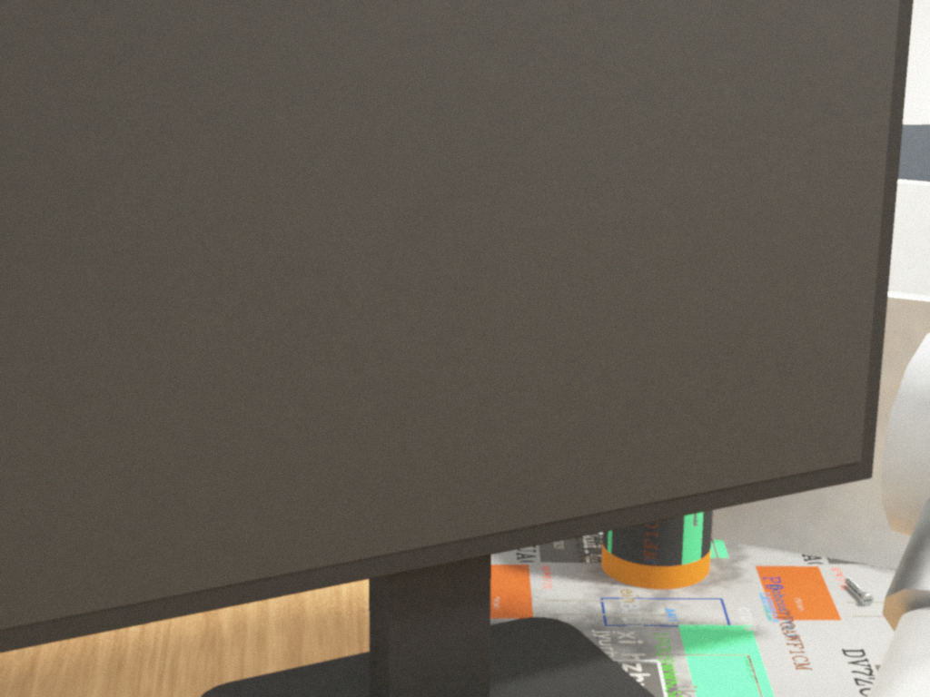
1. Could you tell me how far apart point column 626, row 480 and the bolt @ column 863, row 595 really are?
About 221 mm.
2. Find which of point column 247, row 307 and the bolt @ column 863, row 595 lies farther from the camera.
I'd go with the bolt @ column 863, row 595.
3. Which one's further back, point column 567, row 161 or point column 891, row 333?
Point column 891, row 333 is further away.
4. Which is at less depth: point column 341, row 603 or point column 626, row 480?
Point column 626, row 480 is nearer.
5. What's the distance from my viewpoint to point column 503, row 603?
1041 mm or so.
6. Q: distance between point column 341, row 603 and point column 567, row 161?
It's about 339 mm.
